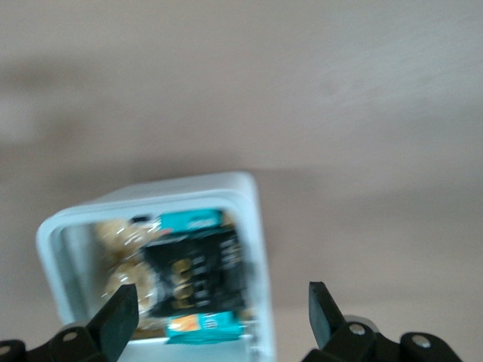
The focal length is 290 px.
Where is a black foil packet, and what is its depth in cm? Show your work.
Pixel: (197, 265)
Edges: (156, 278), (243, 267)
Size in pixels = √((243 − 156)² + (278 − 267)²) = 88 px
Real size ≈ 6.4 cm
Depth = focal length × real size ÷ size in pixels = 290 × 6.4 ÷ 88 = 21.1 cm
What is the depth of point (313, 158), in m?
0.294
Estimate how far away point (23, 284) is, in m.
0.339
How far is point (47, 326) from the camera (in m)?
0.349
